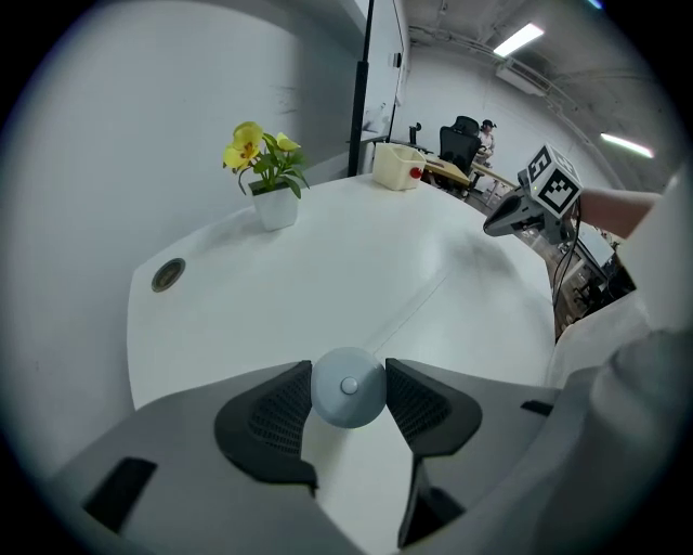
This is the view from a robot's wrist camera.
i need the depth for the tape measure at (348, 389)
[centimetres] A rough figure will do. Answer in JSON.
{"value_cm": 8}
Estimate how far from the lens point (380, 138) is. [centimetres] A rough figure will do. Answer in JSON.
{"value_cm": 99}
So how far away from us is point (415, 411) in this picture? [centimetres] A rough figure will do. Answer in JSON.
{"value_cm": 6}
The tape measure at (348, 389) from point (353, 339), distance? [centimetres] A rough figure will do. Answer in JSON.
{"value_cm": 7}
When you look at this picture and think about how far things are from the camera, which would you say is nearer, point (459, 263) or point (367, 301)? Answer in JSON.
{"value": "point (367, 301)"}
